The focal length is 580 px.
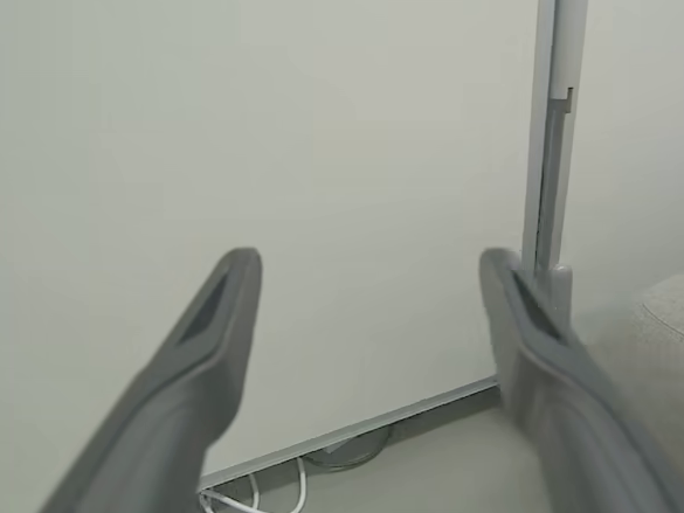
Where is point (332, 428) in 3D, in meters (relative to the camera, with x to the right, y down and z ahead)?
(-0.010, 0.230, 0.785)

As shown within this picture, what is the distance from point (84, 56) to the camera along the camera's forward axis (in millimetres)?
520

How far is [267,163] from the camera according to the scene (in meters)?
0.616

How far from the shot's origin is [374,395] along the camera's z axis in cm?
79.5

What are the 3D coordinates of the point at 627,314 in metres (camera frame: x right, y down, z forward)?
(0.290, 0.059, 0.560)

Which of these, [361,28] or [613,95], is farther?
[613,95]

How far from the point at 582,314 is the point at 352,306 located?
1.350 ft

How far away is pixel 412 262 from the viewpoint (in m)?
0.736

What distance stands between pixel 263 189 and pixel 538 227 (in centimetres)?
41.6

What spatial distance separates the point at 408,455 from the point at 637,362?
0.420 metres

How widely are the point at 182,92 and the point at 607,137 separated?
57.5 centimetres

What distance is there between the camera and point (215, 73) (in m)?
0.564

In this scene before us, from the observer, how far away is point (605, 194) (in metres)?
0.819

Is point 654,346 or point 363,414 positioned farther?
point 363,414

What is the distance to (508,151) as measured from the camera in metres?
0.727

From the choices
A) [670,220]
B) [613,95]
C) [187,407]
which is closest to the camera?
[187,407]

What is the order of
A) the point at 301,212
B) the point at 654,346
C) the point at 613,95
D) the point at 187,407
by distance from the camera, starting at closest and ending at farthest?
the point at 187,407, the point at 654,346, the point at 301,212, the point at 613,95

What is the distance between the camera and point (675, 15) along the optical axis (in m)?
0.738

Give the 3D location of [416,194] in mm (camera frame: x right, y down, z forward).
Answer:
(94, -78, 700)

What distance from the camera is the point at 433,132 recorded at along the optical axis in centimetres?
67.6

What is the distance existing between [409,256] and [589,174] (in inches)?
11.89

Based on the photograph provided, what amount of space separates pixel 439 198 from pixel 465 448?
0.390 meters

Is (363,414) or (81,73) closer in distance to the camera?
(81,73)
